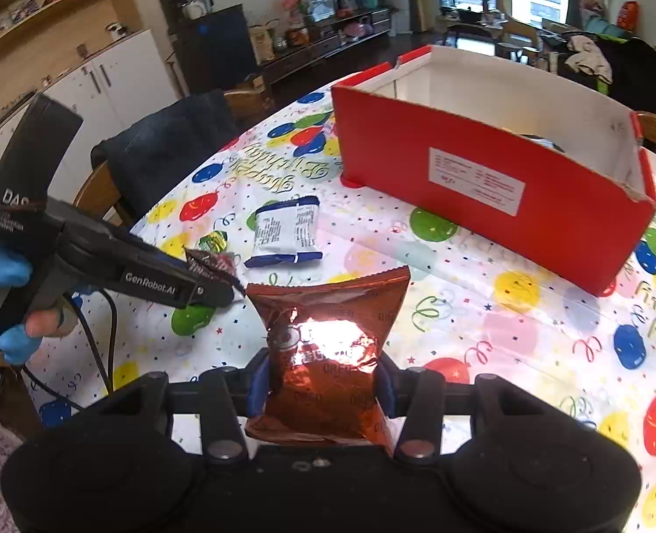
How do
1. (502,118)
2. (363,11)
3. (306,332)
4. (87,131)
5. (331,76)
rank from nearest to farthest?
(306,332), (502,118), (87,131), (331,76), (363,11)

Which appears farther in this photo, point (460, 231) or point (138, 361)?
point (460, 231)

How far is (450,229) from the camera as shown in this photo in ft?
0.908

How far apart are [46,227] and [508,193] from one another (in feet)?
0.942

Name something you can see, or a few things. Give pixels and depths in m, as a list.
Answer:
- balloon worktop (483, 314): 0.218 m
- blue-and-white packet (286, 235): 0.275 m
- open red box (496, 191): 0.221 m
- shiny brown snack bag (325, 353): 0.130 m

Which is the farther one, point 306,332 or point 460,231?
point 460,231

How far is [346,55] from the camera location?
2.998 meters

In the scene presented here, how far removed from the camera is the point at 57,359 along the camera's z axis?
0.246 metres

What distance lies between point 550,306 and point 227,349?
0.827 feet

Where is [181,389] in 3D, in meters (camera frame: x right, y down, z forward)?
(-0.043, 0.036, 0.085)

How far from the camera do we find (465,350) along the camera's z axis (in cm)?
20.4

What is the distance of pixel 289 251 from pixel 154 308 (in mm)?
138

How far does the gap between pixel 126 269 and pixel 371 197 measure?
0.777ft

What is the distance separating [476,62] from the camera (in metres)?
0.324

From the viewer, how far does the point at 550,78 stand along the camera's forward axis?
269 mm

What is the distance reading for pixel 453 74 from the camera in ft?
1.169

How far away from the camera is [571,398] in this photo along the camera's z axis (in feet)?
0.536

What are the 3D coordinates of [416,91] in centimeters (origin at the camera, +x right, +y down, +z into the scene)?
(11.4, -22.7, 36.8)
